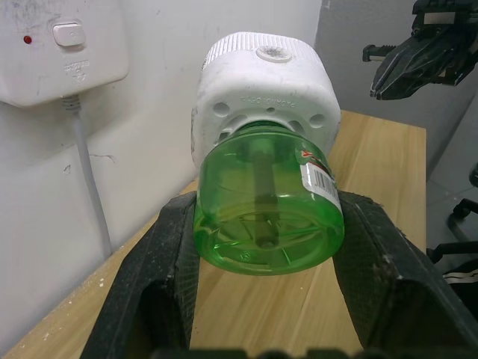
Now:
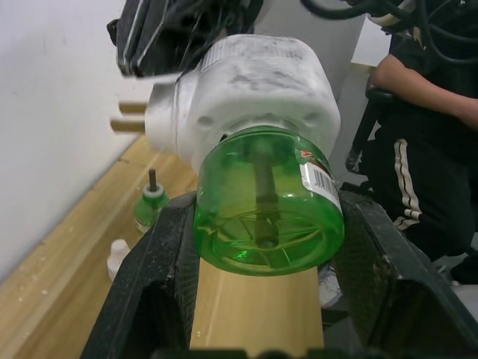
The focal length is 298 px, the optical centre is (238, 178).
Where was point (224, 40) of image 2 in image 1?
moved
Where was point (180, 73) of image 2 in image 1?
moved
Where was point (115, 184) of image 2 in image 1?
hidden
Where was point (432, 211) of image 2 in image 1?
out of view
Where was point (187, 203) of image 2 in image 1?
on the gripper
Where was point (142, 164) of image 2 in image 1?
hidden
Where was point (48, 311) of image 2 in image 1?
hidden
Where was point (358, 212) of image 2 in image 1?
on the gripper
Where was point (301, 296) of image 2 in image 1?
hidden
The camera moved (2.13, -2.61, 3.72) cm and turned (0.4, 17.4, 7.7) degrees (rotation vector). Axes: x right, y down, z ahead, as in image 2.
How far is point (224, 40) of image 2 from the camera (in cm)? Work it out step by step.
In image 1: it moved, so can't triangulate
Estimated depth ≈ 10.7 cm
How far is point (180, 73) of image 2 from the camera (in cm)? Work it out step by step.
In image 1: it moved, so can't triangulate
Estimated depth ≈ 11.0 cm
